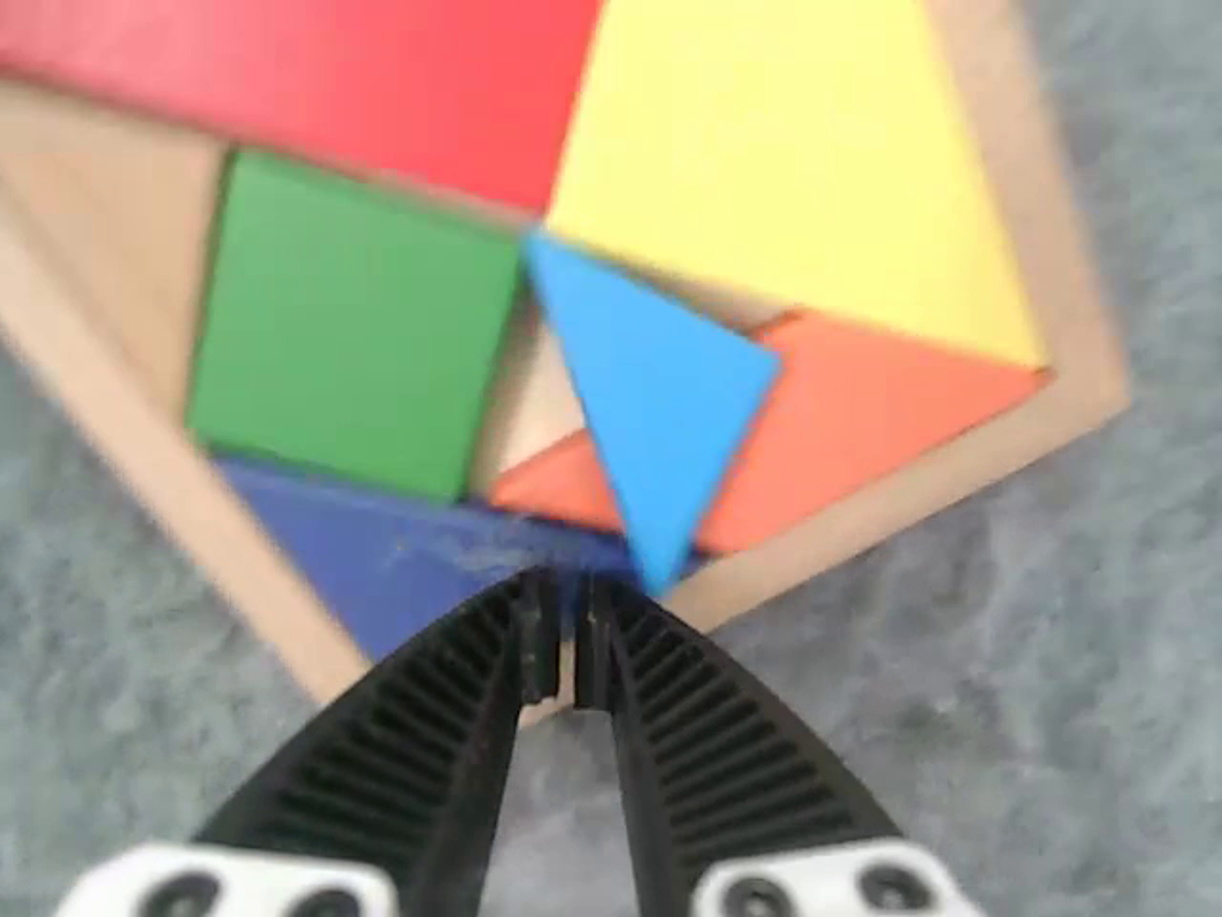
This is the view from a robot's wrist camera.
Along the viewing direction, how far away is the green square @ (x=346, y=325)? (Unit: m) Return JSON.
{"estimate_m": 0.105}
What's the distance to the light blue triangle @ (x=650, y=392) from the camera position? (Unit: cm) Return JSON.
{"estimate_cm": 10.8}
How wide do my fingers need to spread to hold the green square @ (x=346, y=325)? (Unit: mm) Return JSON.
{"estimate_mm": 35}
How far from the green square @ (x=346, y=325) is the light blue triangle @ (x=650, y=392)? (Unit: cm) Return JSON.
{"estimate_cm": 3.8}
